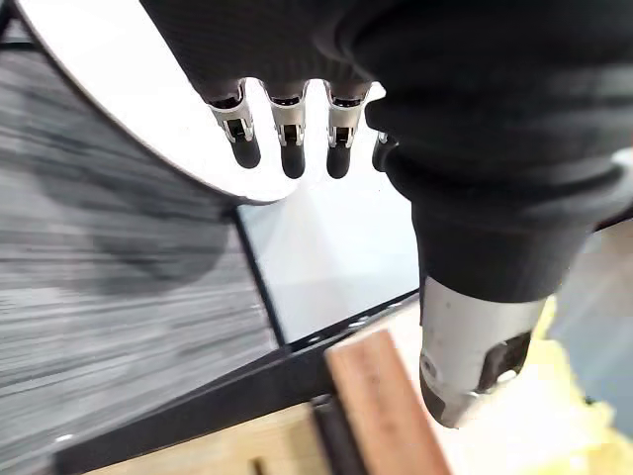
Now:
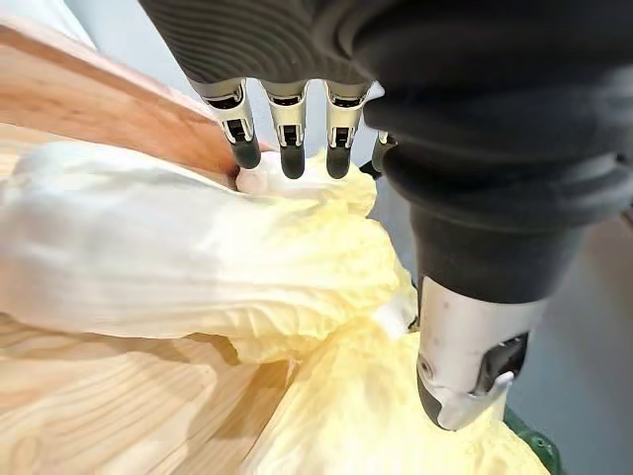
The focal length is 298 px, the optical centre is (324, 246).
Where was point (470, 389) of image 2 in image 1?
on the gripper
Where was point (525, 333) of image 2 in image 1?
on the gripper
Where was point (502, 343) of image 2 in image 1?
on the gripper
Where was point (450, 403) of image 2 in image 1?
on the gripper
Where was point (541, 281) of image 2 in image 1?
on the gripper
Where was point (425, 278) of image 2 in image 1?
on the gripper
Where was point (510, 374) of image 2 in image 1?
on the gripper
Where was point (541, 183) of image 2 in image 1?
on the gripper
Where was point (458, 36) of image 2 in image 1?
on the gripper
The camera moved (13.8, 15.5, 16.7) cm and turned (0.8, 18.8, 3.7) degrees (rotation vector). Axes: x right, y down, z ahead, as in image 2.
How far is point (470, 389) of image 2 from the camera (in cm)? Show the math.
In image 1: it moves with the camera, so can't triangulate
Depth by eye ≈ 7.7 cm
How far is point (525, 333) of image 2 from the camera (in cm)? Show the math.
In image 1: it moves with the camera, so can't triangulate
Depth by eye ≈ 6.8 cm
